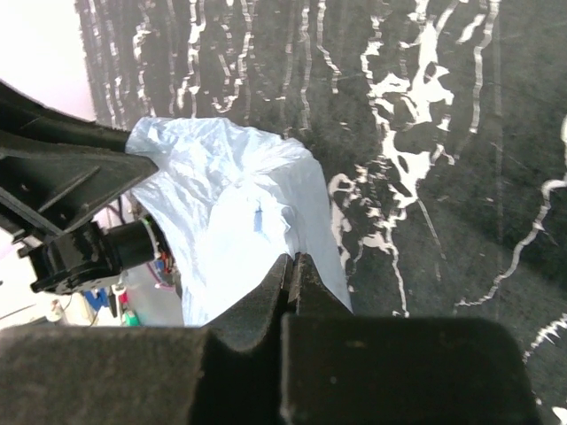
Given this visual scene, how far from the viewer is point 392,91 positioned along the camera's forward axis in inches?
6.87

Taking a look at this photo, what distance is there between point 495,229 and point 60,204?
271mm

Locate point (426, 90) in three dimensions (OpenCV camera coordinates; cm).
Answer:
(6.1, -5.2, 16.0)

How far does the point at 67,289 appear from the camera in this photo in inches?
18.80

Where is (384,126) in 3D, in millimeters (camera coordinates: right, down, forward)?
(50, -42, 184)

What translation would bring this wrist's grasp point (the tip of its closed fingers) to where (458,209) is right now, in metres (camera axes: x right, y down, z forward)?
(0.073, -0.021, 0.014)

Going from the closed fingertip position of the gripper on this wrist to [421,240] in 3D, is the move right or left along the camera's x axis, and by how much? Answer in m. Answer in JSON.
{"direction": "right", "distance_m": 0.064}

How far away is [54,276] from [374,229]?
16.26 inches

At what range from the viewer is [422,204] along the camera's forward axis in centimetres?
17.8

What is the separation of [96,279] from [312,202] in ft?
1.263

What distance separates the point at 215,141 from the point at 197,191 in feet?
0.120

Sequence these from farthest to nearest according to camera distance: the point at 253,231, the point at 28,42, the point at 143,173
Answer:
the point at 28,42 → the point at 143,173 → the point at 253,231

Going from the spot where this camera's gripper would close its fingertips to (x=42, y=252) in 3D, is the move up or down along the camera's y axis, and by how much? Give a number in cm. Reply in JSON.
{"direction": "down", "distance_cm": 2.9}

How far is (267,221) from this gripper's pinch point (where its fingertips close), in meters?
0.042

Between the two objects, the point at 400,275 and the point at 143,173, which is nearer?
the point at 400,275

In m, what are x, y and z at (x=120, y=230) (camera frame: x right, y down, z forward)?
(-0.215, 0.024, 0.529)

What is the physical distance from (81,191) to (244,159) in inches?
4.58

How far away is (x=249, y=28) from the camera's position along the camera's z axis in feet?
0.824

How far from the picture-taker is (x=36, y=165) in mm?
255

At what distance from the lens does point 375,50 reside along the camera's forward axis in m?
0.176

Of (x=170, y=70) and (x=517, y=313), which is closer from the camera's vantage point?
(x=517, y=313)

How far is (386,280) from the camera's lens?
213 millimetres

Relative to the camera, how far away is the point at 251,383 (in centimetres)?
5.0

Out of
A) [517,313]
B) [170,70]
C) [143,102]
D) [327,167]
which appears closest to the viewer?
[517,313]

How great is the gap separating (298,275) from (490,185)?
0.297 ft

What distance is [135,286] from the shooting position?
0.863 meters

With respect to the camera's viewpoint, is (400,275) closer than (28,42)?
Yes
